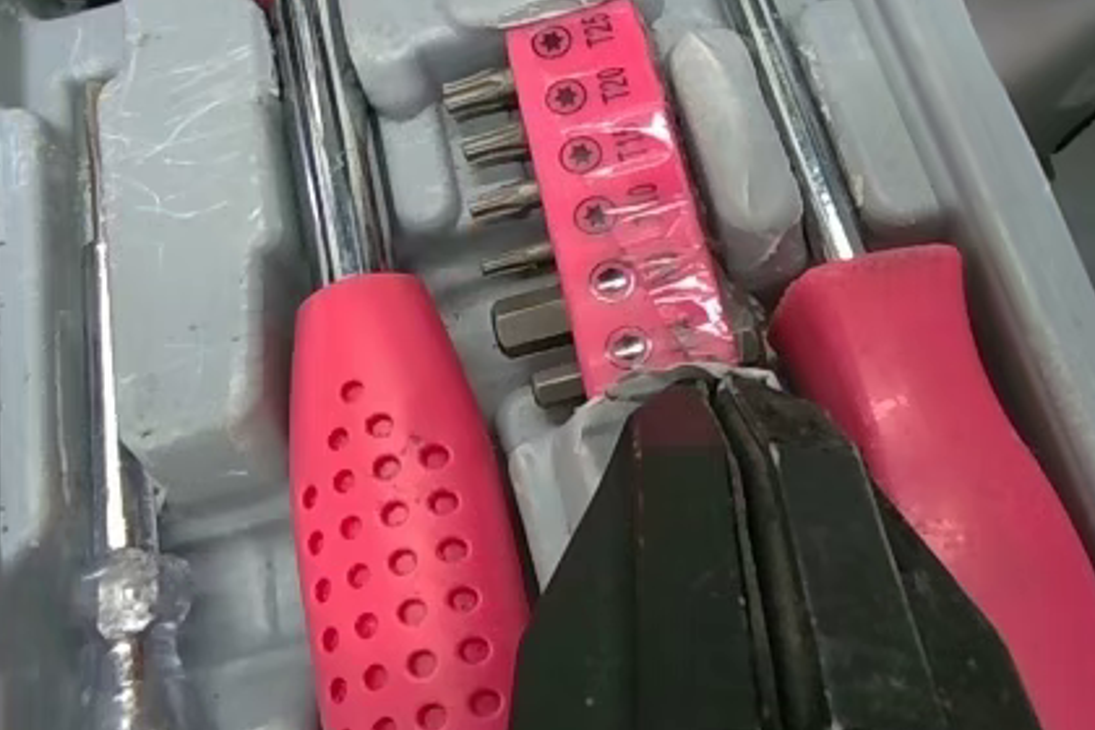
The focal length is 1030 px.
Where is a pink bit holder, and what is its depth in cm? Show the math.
Position in the image: (595, 178)
Edges: (542, 210), (689, 176)
Apparent span = √((689 - 542)² + (210 - 176)²) = 151 px
Physical span ≈ 1.5 cm
Depth = focal length × physical span / apparent span = 1030 × 1.5 / 151 = 10.2 cm
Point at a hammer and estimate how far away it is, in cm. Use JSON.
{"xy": [311, 27], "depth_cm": 11.5}
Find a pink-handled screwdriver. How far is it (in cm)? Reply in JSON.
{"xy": [934, 467], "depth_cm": 8.3}
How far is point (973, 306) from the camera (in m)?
0.098
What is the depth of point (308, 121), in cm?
11.1
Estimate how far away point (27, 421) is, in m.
0.098
